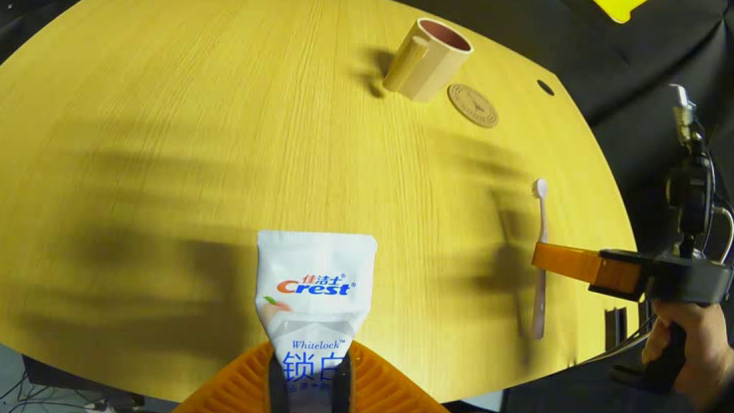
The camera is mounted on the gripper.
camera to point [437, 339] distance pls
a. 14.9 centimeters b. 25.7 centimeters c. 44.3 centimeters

b

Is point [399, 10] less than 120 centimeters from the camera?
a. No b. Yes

b

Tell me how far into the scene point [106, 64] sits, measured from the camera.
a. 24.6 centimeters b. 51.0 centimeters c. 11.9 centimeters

a

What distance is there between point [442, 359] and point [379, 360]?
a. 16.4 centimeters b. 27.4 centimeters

a

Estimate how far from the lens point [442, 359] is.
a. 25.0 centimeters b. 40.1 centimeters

a

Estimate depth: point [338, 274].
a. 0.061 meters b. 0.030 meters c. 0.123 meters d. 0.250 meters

c

